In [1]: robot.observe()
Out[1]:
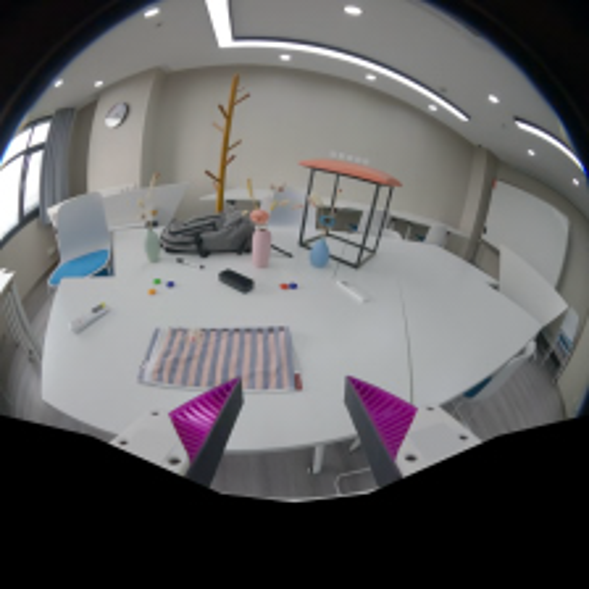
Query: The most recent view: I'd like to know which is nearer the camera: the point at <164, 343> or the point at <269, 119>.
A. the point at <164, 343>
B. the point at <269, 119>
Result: A
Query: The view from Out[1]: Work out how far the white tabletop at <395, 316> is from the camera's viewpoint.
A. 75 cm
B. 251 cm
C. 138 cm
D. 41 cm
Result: A
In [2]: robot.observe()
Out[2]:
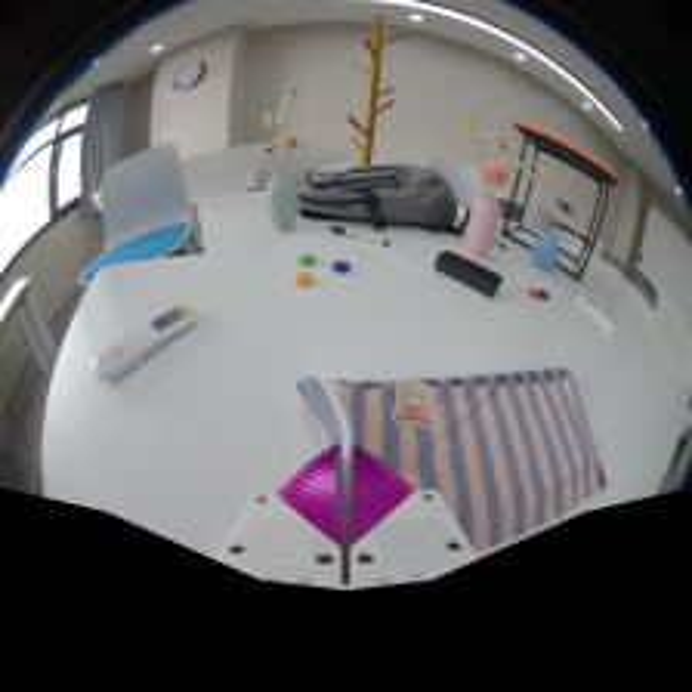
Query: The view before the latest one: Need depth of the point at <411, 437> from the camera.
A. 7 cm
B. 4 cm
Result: A
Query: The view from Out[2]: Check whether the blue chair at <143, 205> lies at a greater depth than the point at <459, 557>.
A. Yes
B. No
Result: A
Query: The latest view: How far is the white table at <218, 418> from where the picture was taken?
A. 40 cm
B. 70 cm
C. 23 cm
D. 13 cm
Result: C
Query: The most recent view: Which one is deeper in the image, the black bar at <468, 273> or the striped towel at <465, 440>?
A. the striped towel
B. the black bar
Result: B
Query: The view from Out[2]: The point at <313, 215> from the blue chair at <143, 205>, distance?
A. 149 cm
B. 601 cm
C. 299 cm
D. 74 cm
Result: D
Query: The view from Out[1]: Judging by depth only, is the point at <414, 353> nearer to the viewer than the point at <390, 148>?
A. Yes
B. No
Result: A
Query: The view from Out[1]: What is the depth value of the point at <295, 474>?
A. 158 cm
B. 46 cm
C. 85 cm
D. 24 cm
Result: C
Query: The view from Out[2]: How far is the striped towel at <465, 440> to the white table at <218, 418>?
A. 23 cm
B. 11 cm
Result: A
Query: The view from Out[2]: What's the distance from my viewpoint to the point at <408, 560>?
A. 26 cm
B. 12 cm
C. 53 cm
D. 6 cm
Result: D
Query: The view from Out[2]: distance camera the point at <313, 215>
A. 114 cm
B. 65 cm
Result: B
